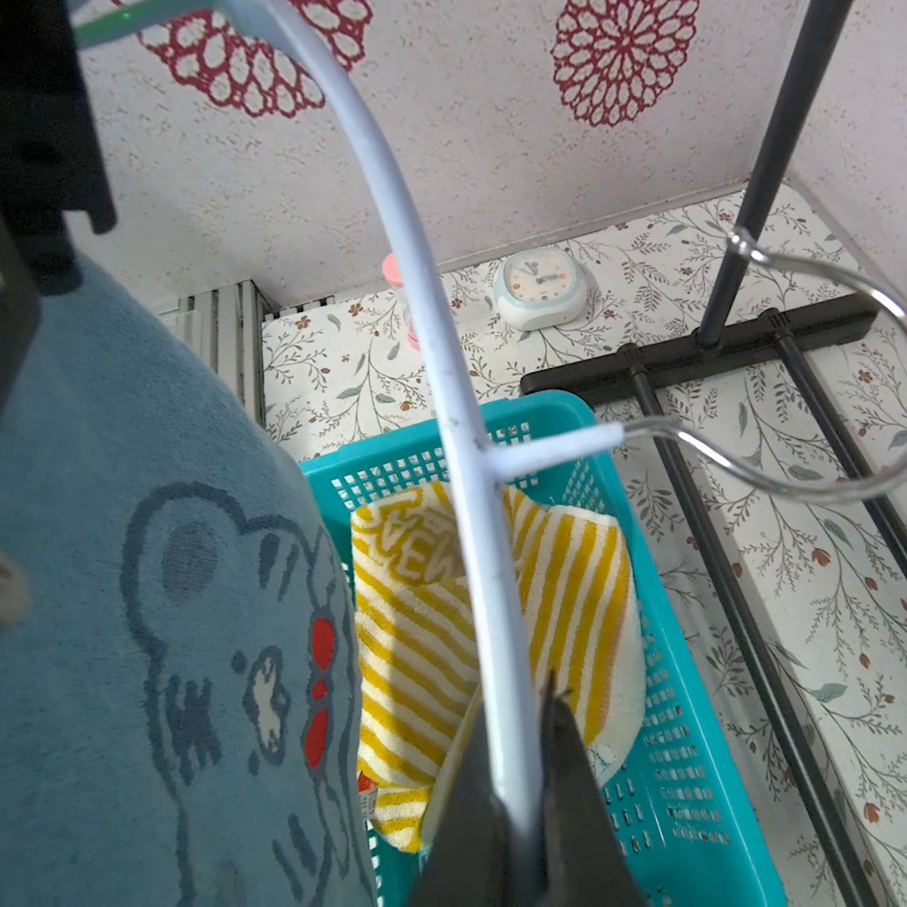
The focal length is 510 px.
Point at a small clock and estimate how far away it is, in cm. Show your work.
Position in the image: (541, 288)
Endpoints: (494, 298), (584, 277)
Apparent size = sqrt((584 - 494)^2 + (298 - 277)^2) = 92 px
True size ≈ 10.6 cm
Distance = focal length * true size / apparent size = 510 * 10.6 / 92 = 58.8 cm
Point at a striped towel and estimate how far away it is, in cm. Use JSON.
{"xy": [571, 558], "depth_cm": 32.9}
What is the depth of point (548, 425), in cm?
42.4
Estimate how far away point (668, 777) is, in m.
0.346
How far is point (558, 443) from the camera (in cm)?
8.8
